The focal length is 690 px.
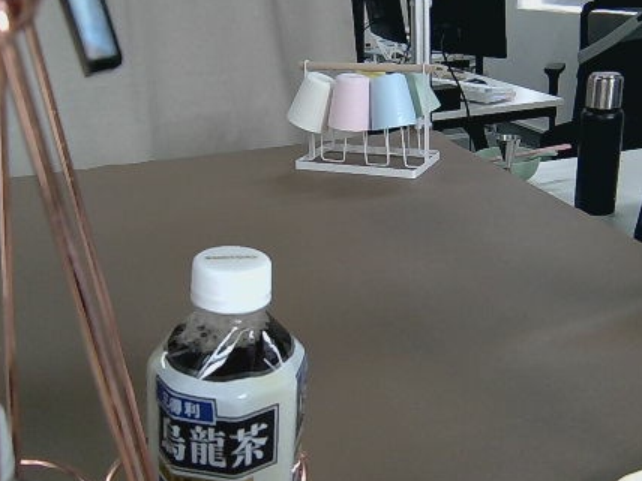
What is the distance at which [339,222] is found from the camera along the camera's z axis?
3.169 ft

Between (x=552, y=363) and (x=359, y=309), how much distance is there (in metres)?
0.206

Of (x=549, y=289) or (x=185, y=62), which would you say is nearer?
(x=549, y=289)

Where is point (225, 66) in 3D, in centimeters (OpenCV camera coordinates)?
(-25.8, -47.3, 190.8)

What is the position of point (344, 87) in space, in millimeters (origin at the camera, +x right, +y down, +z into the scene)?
(38, -248, 1123)

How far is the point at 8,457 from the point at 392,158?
1092 millimetres

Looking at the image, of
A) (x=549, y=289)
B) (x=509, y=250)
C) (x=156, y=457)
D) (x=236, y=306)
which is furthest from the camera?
(x=509, y=250)

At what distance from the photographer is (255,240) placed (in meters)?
0.918

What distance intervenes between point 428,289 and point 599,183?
59.7 centimetres

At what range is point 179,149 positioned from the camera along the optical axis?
194.5 cm

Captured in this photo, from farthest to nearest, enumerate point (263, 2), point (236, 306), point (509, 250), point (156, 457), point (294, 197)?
point (263, 2), point (294, 197), point (509, 250), point (156, 457), point (236, 306)

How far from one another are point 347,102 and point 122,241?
1.387 feet

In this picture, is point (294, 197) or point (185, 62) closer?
point (294, 197)

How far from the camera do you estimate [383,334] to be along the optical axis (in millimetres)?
664

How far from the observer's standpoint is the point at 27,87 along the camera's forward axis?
0.525 ft

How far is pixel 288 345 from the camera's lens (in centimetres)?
27.9

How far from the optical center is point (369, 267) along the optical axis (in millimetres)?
817

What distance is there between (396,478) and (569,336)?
0.830 feet

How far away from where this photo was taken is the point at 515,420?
528 millimetres

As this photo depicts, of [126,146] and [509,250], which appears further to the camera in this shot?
[126,146]

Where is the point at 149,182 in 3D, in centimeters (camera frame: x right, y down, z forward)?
(-29.3, -10.0, 120.8)

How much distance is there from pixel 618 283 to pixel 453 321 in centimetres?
19.9

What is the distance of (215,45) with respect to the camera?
6.180 feet
